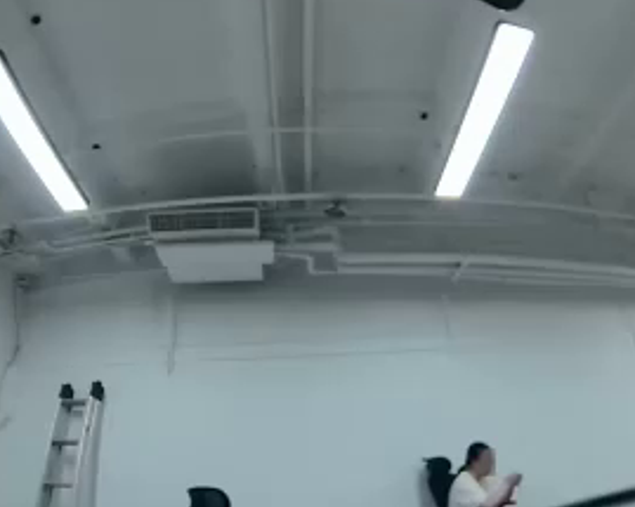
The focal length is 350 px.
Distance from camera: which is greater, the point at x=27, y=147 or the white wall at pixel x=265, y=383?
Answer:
white wall at pixel x=265, y=383
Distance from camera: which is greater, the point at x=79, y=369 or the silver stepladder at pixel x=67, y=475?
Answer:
point at x=79, y=369
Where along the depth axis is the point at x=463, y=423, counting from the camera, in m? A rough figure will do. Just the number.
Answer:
2.39
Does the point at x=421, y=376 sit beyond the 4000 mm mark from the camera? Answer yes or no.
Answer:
no
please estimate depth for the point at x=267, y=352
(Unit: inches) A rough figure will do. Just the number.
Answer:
108
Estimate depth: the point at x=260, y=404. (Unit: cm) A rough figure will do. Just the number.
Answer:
247
